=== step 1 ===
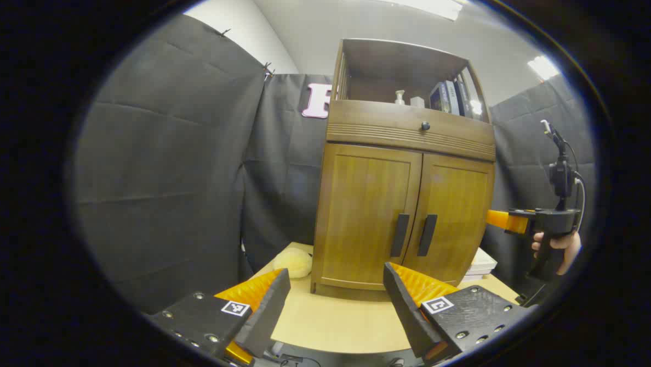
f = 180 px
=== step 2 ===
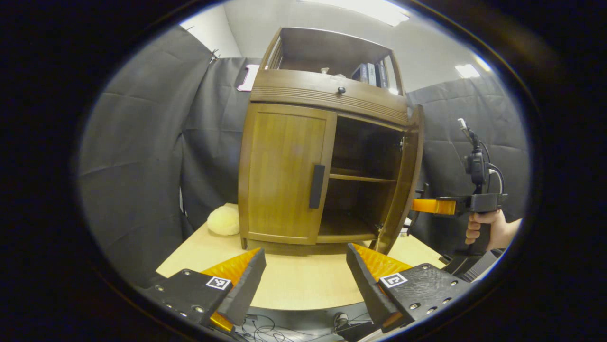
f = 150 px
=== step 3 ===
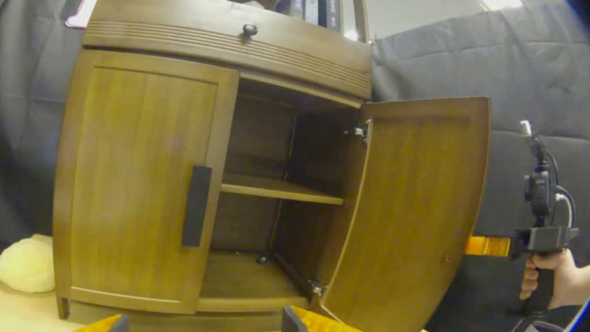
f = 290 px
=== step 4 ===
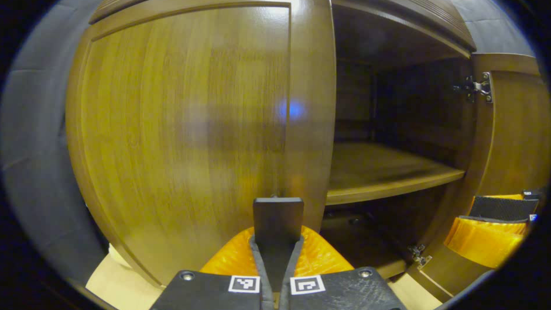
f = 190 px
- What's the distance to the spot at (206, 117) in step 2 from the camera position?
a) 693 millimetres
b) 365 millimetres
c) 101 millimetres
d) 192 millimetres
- a
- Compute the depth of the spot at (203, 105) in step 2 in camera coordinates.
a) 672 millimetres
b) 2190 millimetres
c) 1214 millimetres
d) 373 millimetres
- a
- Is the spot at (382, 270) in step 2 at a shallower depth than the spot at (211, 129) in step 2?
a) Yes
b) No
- a
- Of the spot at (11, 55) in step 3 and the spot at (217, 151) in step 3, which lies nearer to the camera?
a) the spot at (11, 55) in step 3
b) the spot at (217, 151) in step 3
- b
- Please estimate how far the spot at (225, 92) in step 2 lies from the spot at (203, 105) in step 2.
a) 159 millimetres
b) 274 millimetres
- a
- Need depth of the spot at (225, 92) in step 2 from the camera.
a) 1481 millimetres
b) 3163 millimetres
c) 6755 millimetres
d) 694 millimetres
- d
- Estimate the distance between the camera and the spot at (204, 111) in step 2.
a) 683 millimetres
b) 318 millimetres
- a
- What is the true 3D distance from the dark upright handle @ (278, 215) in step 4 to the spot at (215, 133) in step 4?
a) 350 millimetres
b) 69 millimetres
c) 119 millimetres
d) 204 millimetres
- b
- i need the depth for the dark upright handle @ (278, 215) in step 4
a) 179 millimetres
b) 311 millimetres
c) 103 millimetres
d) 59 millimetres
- c
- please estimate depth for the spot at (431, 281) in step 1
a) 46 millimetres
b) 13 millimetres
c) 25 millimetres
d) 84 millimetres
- d
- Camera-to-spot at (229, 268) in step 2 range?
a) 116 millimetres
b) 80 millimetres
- b
